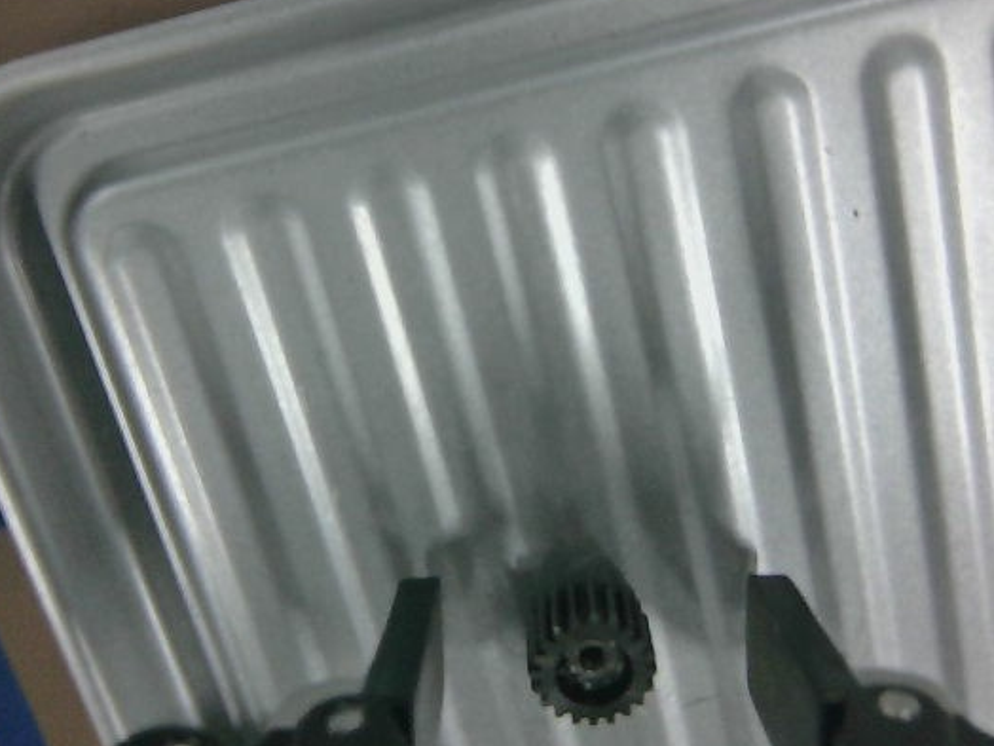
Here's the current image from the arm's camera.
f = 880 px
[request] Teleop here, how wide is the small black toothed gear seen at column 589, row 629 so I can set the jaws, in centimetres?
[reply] roughly 2.0 cm
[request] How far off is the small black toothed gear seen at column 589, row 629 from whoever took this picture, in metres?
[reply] That's 0.145 m.
